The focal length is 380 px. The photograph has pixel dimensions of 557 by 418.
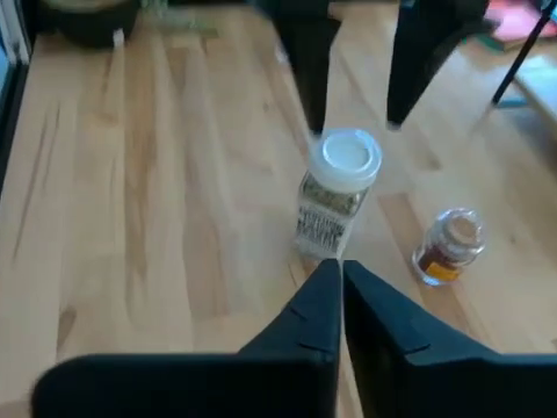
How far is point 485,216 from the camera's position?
343 millimetres

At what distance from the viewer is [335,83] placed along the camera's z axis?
0.450 meters

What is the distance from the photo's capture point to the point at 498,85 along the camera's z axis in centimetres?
46.7

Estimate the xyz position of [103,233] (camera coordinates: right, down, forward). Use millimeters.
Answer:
(-141, 20, 316)

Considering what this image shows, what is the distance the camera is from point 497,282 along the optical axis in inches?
11.93

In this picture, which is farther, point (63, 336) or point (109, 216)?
point (109, 216)

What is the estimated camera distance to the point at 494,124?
0.422 m

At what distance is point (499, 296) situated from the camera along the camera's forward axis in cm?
29.6

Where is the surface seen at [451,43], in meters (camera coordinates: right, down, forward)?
(0.093, -0.088, 0.194)

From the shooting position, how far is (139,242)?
31.3 centimetres

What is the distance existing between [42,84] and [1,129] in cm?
7.2

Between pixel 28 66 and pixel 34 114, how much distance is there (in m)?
0.084

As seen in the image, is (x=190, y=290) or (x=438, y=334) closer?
(x=438, y=334)

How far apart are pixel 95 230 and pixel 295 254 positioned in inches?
6.46

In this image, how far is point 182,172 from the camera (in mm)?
358

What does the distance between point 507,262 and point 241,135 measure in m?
0.278

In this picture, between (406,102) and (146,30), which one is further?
(146,30)

